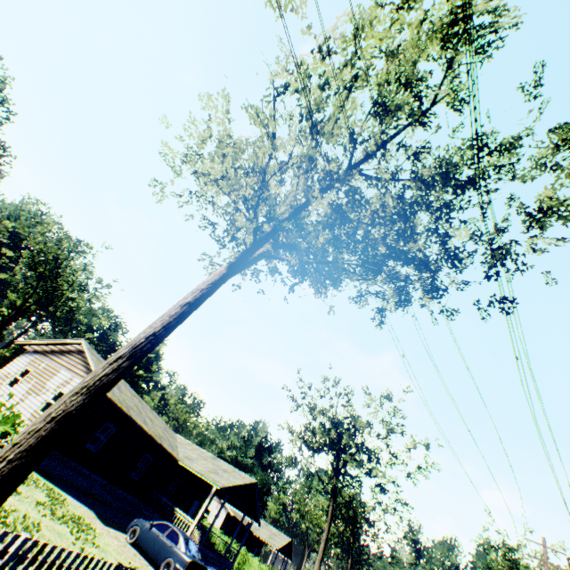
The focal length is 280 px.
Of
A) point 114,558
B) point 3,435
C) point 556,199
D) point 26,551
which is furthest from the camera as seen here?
point 114,558

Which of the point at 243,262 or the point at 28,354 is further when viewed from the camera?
the point at 28,354

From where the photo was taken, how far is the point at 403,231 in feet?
34.0

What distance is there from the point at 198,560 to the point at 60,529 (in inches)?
265

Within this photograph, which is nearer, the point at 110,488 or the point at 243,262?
the point at 243,262

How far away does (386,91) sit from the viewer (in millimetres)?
10219

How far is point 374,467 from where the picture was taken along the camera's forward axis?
28.0 metres

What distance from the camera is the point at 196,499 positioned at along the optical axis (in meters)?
27.3

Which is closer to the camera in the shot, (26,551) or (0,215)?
(26,551)

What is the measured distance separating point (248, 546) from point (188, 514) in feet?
93.4

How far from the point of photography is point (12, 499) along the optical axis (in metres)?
9.56

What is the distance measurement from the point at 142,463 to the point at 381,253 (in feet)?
83.0

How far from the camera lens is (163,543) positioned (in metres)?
13.8

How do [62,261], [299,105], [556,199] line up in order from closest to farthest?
[299,105], [556,199], [62,261]

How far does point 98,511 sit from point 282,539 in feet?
137

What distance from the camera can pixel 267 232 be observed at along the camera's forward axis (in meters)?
10.6

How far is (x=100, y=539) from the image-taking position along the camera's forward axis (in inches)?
474

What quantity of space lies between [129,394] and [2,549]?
2109cm

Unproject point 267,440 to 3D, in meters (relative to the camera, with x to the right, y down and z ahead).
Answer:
(-4.27, 38.17, 70.00)

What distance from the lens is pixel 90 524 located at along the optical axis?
509 inches

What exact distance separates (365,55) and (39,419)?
11.3 m

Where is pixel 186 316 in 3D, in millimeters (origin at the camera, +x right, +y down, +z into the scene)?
(-2895, 930, 8383)

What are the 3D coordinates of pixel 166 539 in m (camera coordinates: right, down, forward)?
(-5.79, 12.47, 13.98)
